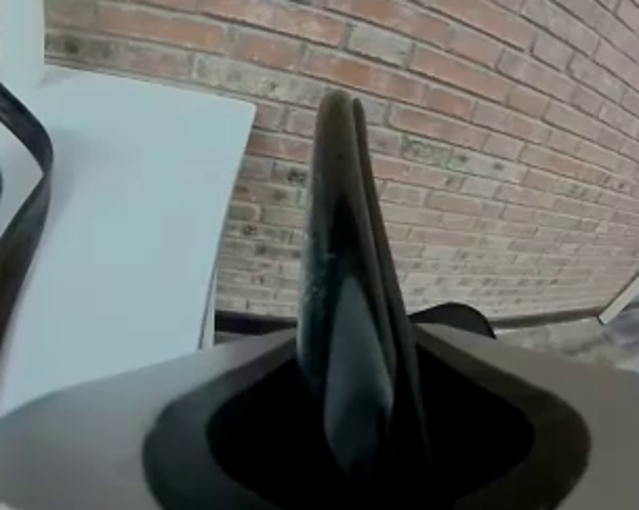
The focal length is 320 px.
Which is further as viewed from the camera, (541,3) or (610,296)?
(610,296)

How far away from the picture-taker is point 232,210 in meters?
0.690

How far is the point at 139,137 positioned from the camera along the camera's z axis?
0.361 metres

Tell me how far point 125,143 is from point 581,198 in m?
1.109

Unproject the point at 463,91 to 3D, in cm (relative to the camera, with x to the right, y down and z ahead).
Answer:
(27.6, -30.8, 51.2)

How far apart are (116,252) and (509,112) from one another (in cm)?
70.6

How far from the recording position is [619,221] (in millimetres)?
875

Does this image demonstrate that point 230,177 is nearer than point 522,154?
Yes

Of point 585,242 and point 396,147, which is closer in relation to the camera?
point 396,147

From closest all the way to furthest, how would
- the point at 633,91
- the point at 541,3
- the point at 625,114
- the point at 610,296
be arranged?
the point at 541,3 < the point at 633,91 < the point at 625,114 < the point at 610,296

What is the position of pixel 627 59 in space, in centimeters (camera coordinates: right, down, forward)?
(72.8, -42.2, 44.3)

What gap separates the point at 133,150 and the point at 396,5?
44.6cm

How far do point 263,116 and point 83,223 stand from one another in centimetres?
37.4

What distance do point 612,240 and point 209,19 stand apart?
4.863ft

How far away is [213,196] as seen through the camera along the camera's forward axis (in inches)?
12.89

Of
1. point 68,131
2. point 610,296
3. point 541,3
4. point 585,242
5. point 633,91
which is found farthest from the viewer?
point 610,296

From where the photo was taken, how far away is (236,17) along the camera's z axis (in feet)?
1.323

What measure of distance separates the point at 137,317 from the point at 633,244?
66.10 inches

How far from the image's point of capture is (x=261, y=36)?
16.87 inches

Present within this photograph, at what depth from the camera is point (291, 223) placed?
2.390ft

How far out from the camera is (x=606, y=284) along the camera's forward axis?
1.217 metres

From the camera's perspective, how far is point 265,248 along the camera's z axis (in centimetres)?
78.4

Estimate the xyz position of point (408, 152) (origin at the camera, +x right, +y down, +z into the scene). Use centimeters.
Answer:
(18.3, -20.8, 60.8)
